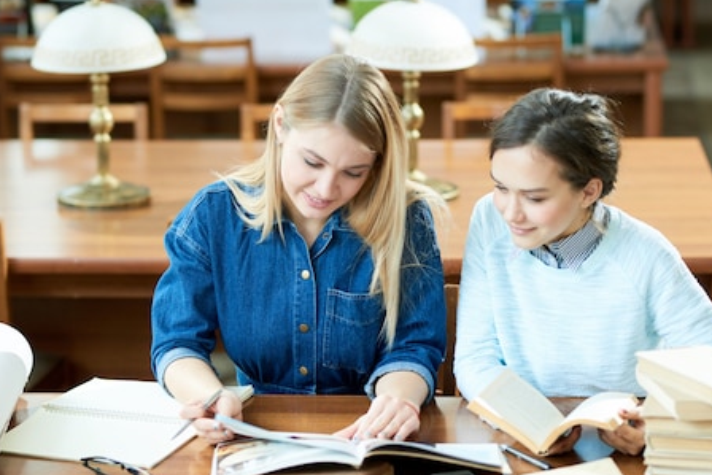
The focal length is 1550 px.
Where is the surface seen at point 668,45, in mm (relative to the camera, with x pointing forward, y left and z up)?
(9158, -1829, 1126)

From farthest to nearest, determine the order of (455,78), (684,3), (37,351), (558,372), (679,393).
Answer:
(684,3) > (455,78) > (37,351) > (558,372) > (679,393)

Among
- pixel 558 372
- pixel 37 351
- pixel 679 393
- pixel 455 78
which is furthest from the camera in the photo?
pixel 455 78

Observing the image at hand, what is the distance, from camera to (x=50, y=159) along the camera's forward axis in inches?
162

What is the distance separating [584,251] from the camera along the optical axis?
230cm

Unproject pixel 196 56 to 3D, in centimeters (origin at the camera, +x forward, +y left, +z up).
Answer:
(540, 56, 63)

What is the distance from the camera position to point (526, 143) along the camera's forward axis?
222 cm

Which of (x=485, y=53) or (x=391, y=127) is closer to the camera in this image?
(x=391, y=127)

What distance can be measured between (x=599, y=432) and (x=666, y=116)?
5.59 m

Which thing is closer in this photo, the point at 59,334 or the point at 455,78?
the point at 59,334

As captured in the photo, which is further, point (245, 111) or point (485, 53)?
point (485, 53)

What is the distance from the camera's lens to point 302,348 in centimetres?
245

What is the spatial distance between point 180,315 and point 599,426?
0.70 m

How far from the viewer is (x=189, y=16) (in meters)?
6.12

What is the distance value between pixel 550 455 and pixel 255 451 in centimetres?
41

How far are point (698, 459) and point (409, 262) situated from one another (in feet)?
1.89

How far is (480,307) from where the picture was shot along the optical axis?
2.38 metres

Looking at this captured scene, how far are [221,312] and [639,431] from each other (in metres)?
0.71

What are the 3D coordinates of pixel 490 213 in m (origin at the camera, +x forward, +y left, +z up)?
(2.37, -0.20, 0.04)

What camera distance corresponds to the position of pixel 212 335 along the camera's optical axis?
2.45 m

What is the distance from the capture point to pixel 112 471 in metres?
2.10

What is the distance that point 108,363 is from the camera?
3.62 metres

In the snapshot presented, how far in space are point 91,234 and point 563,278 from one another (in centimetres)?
147
